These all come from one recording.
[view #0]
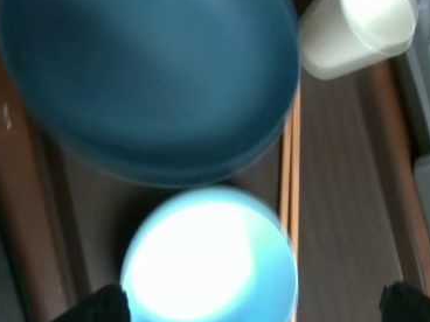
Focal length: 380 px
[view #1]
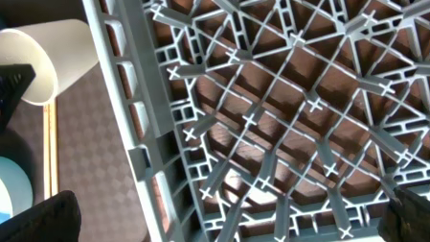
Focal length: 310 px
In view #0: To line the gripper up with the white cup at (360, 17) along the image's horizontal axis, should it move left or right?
right
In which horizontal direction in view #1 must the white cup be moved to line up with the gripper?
right
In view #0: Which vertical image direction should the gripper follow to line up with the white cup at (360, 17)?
up
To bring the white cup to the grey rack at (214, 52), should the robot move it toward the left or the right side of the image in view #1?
right
